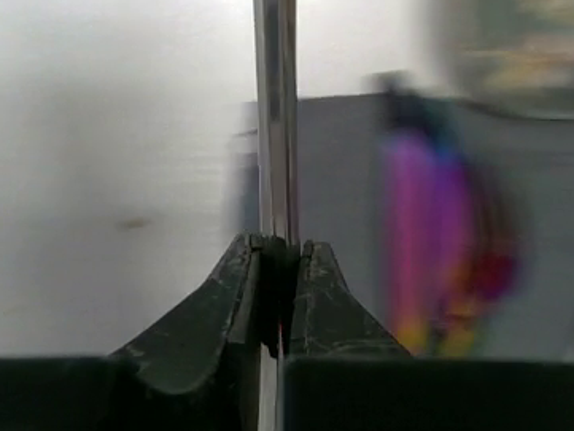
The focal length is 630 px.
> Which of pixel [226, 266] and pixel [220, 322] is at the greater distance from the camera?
Pixel [226, 266] is more distant.
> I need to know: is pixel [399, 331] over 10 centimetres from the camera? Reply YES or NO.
YES.
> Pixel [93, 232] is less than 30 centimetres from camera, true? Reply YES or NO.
YES.
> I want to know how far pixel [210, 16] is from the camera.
Close to 21.7 centimetres.
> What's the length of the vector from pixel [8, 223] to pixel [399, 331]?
Close to 16.4 centimetres.
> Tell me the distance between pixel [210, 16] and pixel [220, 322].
Roughly 15.0 centimetres.
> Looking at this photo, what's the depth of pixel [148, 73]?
Roughly 21.7 centimetres.
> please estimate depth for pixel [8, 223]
Maybe 22.0 centimetres.
